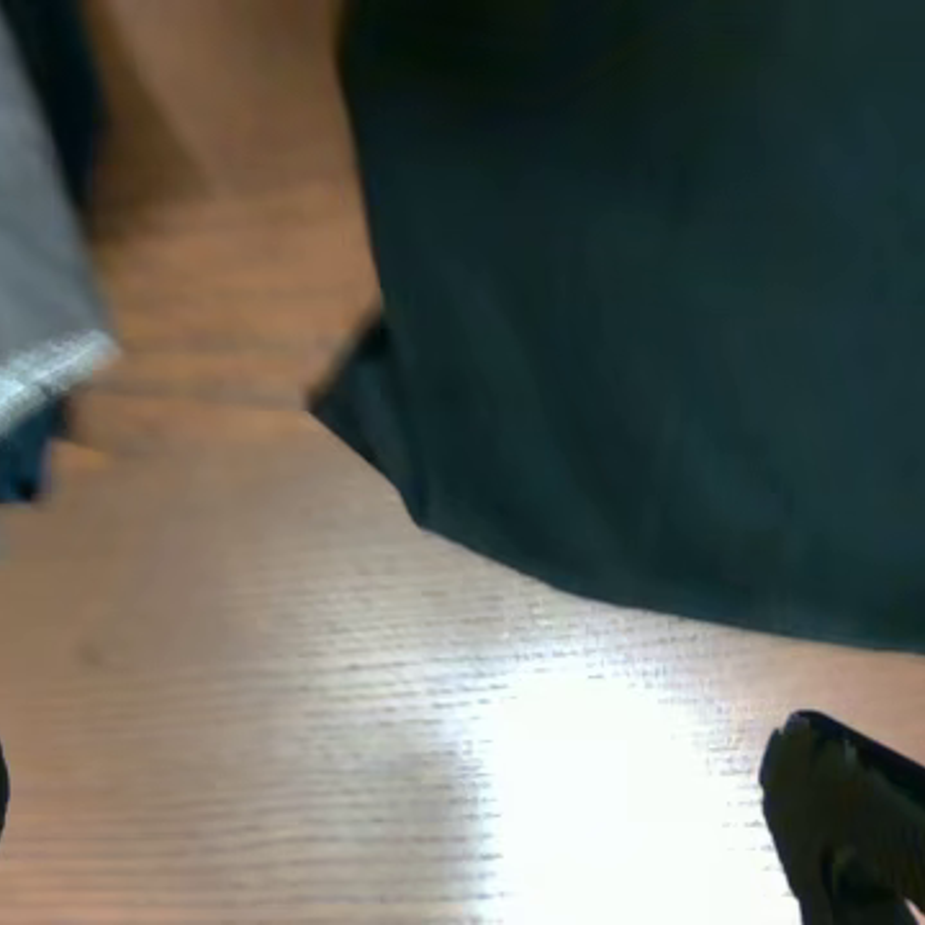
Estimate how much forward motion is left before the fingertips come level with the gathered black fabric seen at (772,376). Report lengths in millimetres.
Approximately 149 mm.

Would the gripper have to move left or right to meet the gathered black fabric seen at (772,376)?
Right.

